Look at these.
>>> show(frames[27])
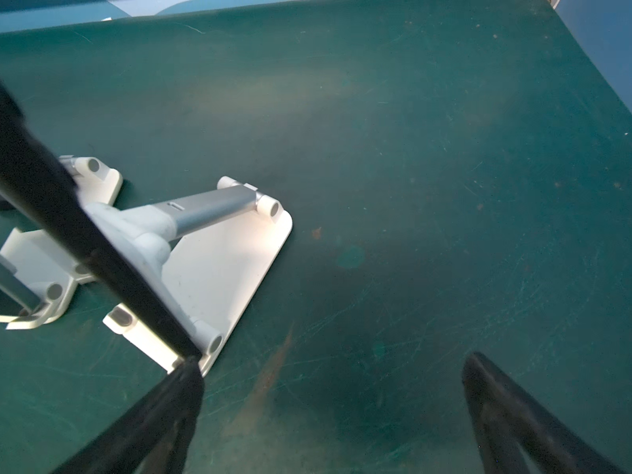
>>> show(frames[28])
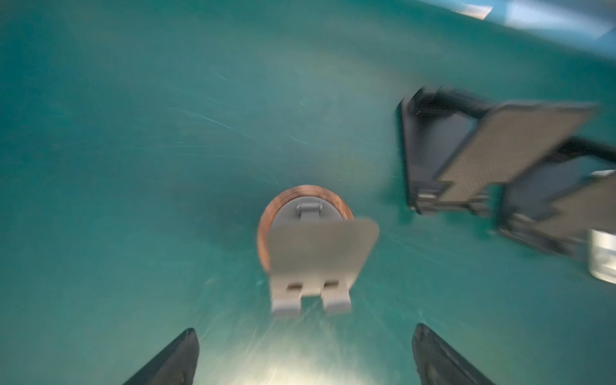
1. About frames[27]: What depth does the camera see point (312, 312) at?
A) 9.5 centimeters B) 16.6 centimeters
B)
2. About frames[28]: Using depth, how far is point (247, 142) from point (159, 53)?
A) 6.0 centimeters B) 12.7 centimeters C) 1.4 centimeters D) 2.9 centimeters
B)
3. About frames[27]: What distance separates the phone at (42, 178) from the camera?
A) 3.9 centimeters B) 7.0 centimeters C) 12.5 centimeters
B)
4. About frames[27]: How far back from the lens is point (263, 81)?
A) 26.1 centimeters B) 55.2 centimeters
A)
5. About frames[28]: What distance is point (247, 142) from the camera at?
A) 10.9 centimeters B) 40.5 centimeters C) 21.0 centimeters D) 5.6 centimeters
C)
